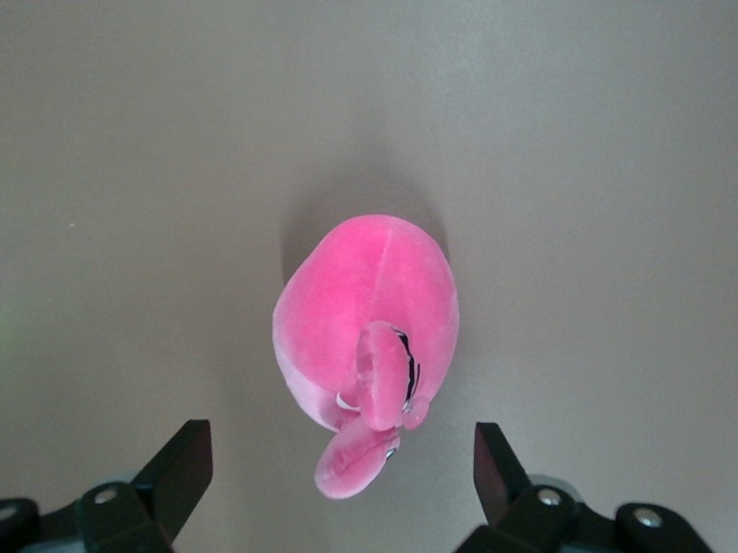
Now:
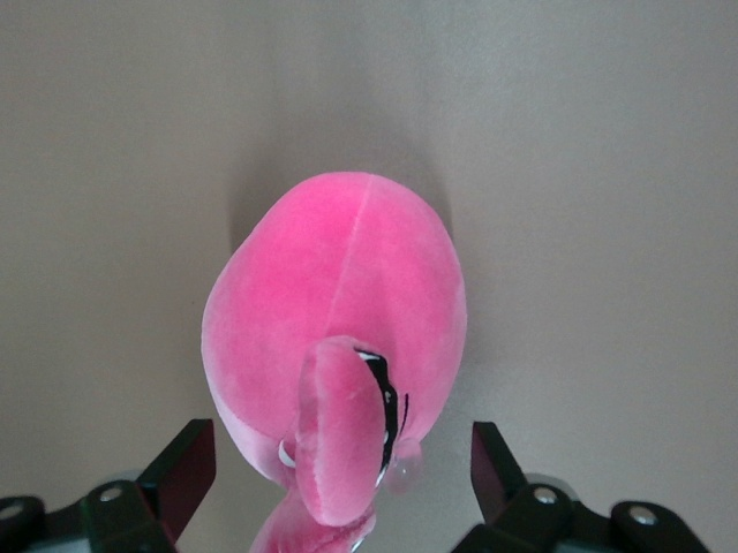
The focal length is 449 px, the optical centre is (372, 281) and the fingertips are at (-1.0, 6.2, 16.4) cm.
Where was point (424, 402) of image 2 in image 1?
[430, 372]
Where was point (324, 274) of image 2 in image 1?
[365, 285]
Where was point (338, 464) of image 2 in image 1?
[385, 387]
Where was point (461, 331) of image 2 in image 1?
[455, 325]
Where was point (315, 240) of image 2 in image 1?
[357, 262]
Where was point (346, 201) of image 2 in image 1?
[377, 236]
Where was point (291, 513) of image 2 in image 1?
[347, 432]
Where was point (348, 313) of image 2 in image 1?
[382, 310]
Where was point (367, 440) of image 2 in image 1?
[400, 375]
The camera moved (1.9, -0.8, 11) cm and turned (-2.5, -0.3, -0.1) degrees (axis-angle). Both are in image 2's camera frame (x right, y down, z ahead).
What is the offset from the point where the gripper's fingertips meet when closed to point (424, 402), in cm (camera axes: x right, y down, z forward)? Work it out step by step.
In image 1: (430, 372)
Lens distortion: small
Without the rotation = (430, 372) rotated by (2.5, 0.3, 0.1) degrees = (432, 352)
Parallax in y = 352 − 402 = -50 px
Pixels from centre = 352 − 281 = 71 px
Depth = (focal length × move down − pixels from centre × move ahead) ÷ parallax = (449 × (-0.8) − 71 × 11) ÷ (-50) = (-359.2 − 781) ÷ (-50) = -1140.2 ÷ (-50) = 22.8 cm
Right of the camera = (x − centre x) × depth ÷ focal length = (424 − 372) × 22.8 ÷ 449 = 2.6 cm
Down from the camera = (y − centre y) × depth ÷ focal length = (402 − 281) × 22.8 ÷ 449 = 6.1 cm
From the fingertips = (right, down, depth) − fingertips = (2.6, 6.1, 22.8) − (-1.0, 6.2, 16.4) = (3.6, -0.1, 6.4) cm
Is that point where the fingertips would close? no
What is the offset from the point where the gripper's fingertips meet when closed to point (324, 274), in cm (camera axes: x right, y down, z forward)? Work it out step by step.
In image 1: (365, 285)
Lens distortion: small
Without the rotation = (365, 285) rotated by (2.5, 0.3, 0.1) degrees = (367, 265)
Parallax in x = 367 − 324 = 43 px
Pixels from centre = 367 − 372 = -5 px
Depth = (focal length × move right − pixels from centre × move ahead) ÷ parallax = (449 × 1.9 − (-5) × 11) ÷ 43 = (853.1 − (-55)) ÷ 43 = 908.1 ÷ 43 = 21.1 cm
Right of the camera = (x − centre x) × depth ÷ focal length = (324 − 372) × 21.1 ÷ 449 = -2.3 cm
Down from the camera = (y − centre y) × depth ÷ focal length = (274 − 281) × 21.1 ÷ 449 = -0.3 cm
From the fingertips = (right, down, depth) − fingertips = (-2.3, -0.3, 21.1) − (-1.0, 6.2, 16.4) = (-1.3, -6.5, 4.7) cm
Is that point where the fingertips would close? no
